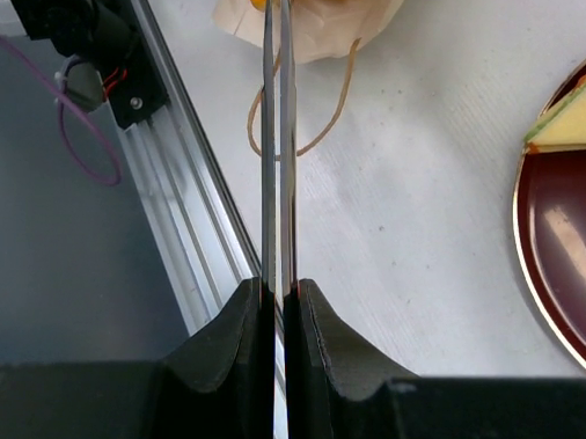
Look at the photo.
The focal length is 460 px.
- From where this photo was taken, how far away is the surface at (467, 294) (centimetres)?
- The surface at (467, 294) sits about 36.1 cm away.
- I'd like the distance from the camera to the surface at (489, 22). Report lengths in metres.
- The depth is 0.384 m.
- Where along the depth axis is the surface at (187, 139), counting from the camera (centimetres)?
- I'd estimate 48.9 cm.
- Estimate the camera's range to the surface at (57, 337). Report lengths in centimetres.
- It's 52.4 cm away.
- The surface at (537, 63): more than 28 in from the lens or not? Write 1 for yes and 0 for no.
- 0
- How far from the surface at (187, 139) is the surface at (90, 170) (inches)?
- 5.5 in
